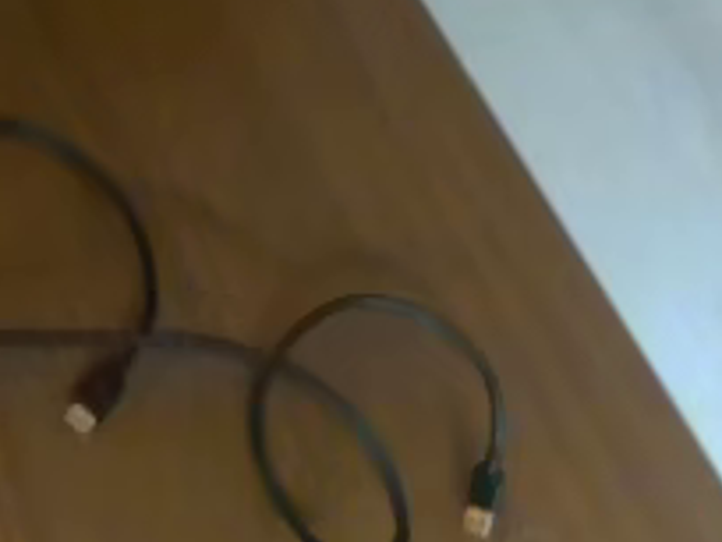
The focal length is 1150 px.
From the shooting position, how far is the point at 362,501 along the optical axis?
52.7cm

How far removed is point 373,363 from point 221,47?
0.629 feet

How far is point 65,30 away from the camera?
1.855ft

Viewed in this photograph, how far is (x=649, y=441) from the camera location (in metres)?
0.651

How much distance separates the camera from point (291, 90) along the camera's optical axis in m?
0.632

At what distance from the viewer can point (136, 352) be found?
19.68 inches

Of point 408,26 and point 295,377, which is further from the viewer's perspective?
point 408,26

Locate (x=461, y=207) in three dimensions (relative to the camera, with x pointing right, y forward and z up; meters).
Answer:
(0.055, 0.662, 0.036)

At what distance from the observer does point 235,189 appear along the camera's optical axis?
57.6 centimetres

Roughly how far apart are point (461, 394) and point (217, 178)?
16.5 cm

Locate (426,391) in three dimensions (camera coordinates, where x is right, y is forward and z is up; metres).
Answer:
(0.031, 0.580, -0.060)

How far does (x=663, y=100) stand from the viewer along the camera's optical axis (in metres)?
0.637

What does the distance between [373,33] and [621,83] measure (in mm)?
148

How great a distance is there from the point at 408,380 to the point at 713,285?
0.607ft

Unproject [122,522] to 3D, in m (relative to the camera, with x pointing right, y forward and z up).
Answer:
(-0.097, 0.458, -0.101)

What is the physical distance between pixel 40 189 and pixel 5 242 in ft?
0.114

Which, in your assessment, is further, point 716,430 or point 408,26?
point 408,26

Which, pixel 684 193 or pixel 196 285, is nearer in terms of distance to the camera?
pixel 196 285

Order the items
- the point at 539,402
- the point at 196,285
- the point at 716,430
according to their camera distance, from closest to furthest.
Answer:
the point at 196,285 → the point at 539,402 → the point at 716,430

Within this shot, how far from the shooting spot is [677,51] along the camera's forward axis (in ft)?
2.047

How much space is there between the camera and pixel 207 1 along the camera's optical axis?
0.632 metres

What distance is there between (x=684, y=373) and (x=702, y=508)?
0.245 ft

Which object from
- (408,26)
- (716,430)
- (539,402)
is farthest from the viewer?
(408,26)
